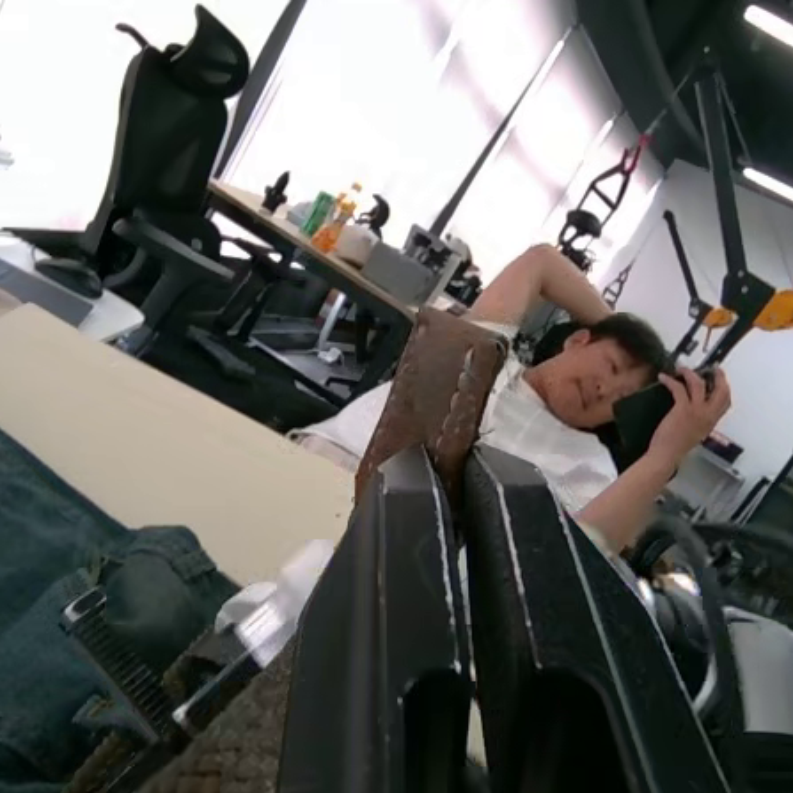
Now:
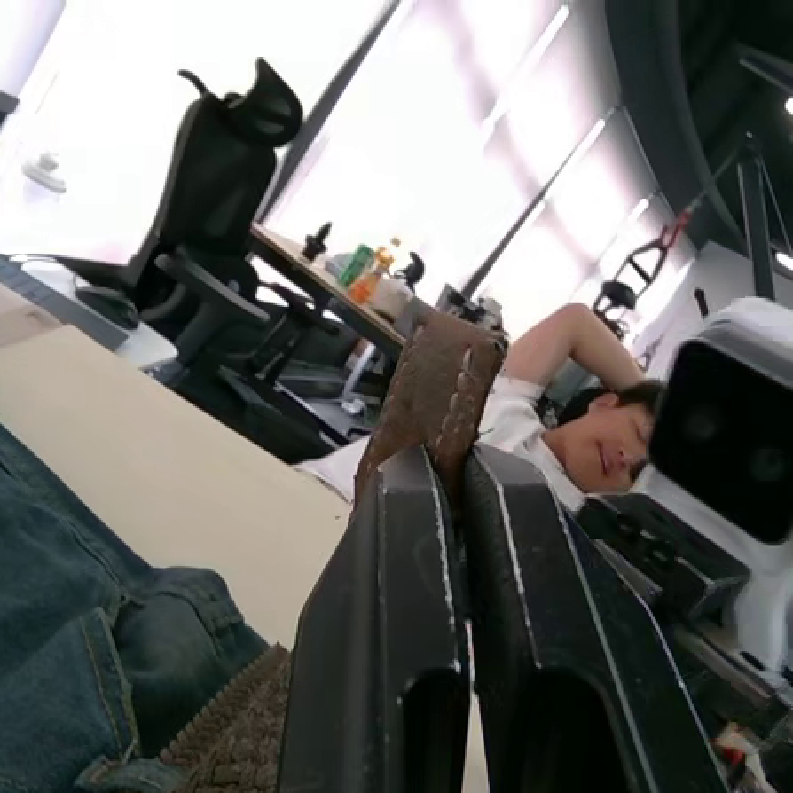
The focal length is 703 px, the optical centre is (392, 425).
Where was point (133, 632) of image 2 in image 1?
[114, 587]
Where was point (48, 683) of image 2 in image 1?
[40, 637]
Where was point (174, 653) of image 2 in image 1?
[153, 602]
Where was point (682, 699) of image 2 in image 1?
on the gripper
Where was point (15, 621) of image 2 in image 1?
[5, 587]
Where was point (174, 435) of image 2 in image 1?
[143, 403]
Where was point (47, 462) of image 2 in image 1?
[20, 439]
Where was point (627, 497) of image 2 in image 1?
moved
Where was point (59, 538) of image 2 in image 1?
[39, 509]
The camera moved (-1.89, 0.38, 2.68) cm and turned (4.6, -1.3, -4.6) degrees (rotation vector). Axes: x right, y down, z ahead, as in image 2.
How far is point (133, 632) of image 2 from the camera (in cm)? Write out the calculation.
In image 1: (114, 587)
Lens distortion: small
Corrected for the turn = (114, 587) rotated by (-4.6, 1.3, 4.6) degrees = (112, 623)
Disparity in x = 112 − 133 = -21 px
Pixels from centre = 112 − 392 = -280 px
Depth = (focal length × move right − pixels from centre × move ahead) / disparity = (703 × (-1.89) − (-280) × 2.68) / (-21) = (-1328.67 − (-750.4)) / (-21) = -578.27 / (-21) = 27.5 cm
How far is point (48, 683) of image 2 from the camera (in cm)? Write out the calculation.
In image 1: (40, 637)
Lens distortion: small
Corrected for the turn = (40, 637) rotated by (-4.6, 1.3, 4.6) degrees = (33, 668)
Disparity in x = 33 − 48 = -15 px
Pixels from centre = 33 − 392 = -359 px
Depth = (focal length × move right − pixels from centre × move ahead) / disparity = (703 × (-1.89) − (-359) × 2.68) / (-15) = (-1328.67 − (-962.12)) / (-15) = -366.55 / (-15) = 24.4 cm
